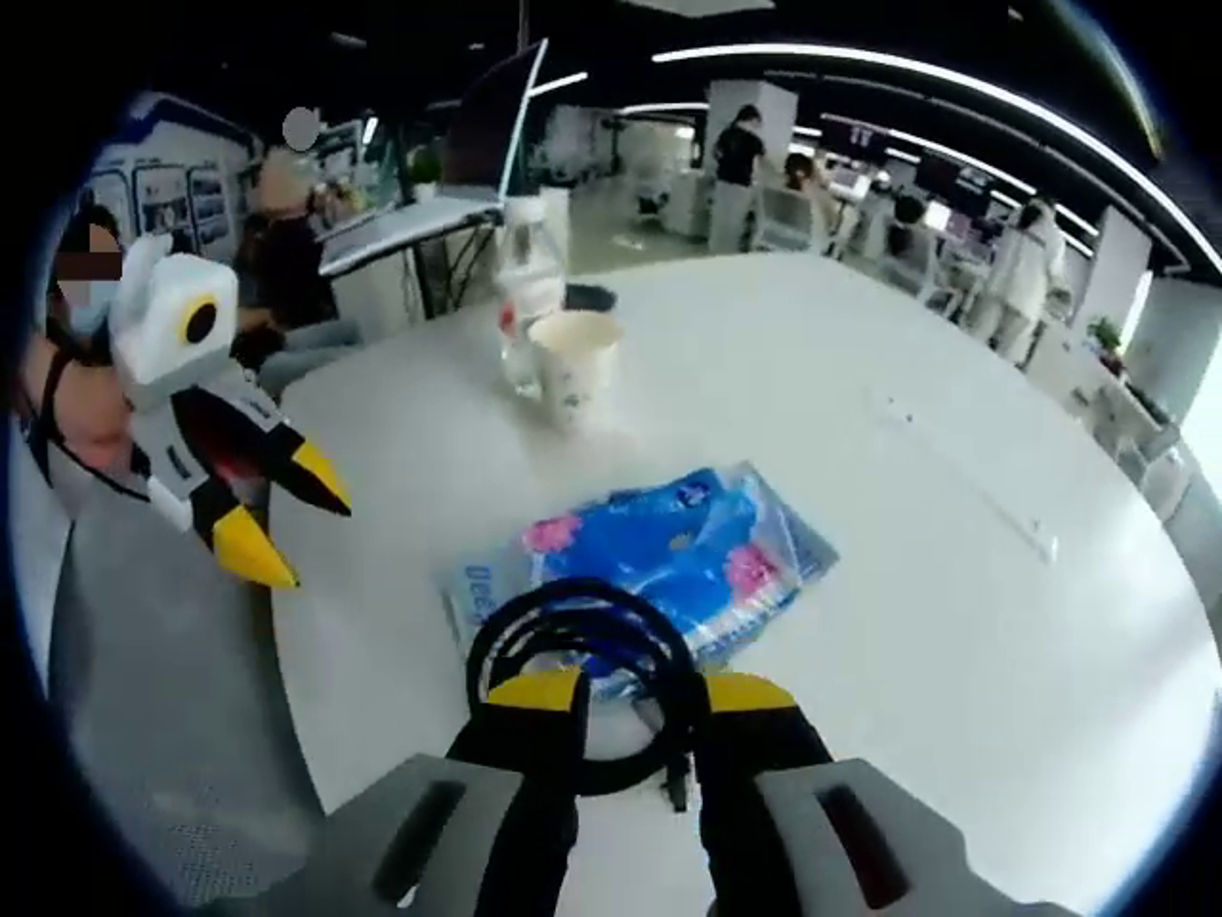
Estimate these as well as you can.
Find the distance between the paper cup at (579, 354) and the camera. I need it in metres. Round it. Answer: 0.26 metres.
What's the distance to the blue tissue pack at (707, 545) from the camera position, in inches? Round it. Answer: 8 inches.
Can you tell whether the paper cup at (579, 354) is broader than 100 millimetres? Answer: No.
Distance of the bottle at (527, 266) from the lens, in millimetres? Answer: 274 millimetres.
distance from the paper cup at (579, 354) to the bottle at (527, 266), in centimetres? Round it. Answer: 9 centimetres.
